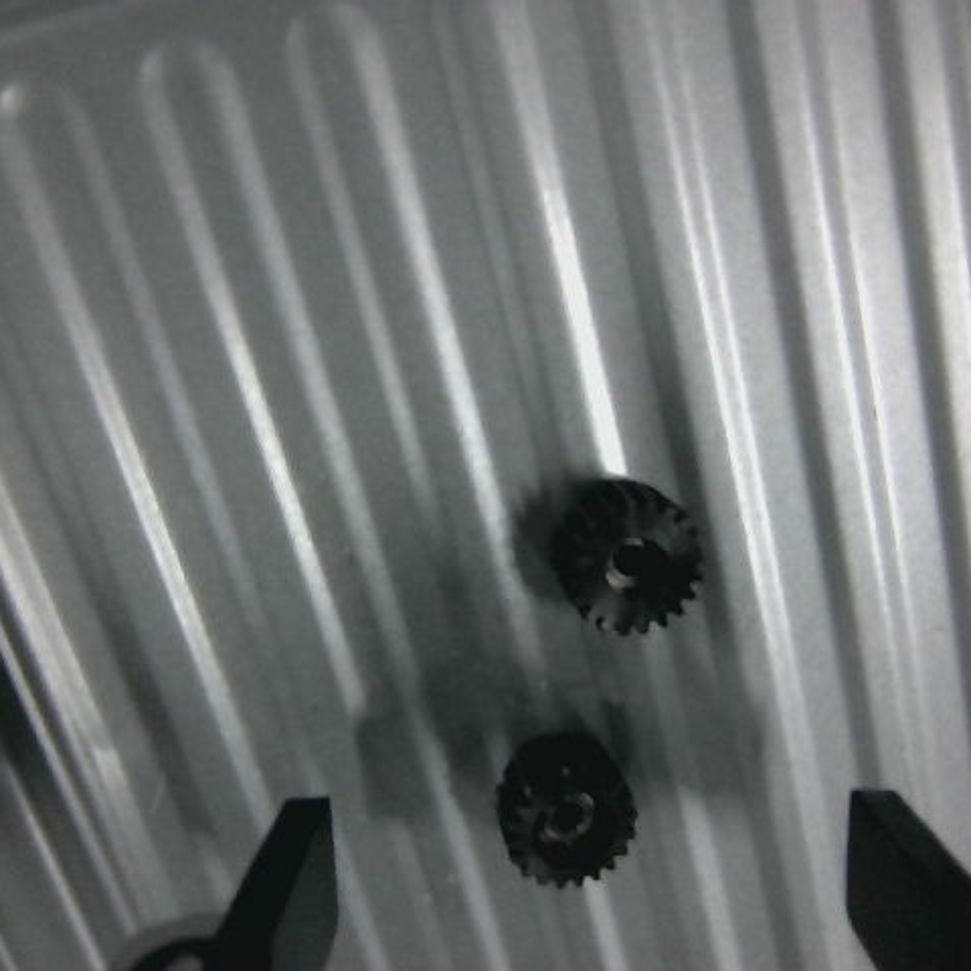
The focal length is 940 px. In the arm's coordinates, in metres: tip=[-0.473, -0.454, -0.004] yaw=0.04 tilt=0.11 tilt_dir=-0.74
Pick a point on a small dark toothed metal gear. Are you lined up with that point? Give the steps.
Small dark toothed metal gear: pixel (626, 547)
Where the gripper would land: (585, 824)
Gap right in the picture ≈ 0.005 m
Gap up in the picture ≈ 0.050 m
Picture right, in the arm's axes = (cos(yaw), sin(yaw)) = (cos(0.04), sin(0.04)) = (0.999, 0.040)
Picture up, in the arm's axes = (-sin(yaw), cos(yaw)) = (-0.040, 0.999)
Move = gap right · picture right + gap up · picture up = 0.005 · (0.999, 0.040) + 0.050 · (-0.040, 0.999) = (0.003, 0.050) m
New position = tip + move = (-0.473, -0.454) + (0.003, 0.050) = (-0.470, -0.404) m
Distance to move = √(0.003² + 0.050²) = 0.050 m
Lined up (within 0.02 m)? 0.050 ≥ 0.02, so no
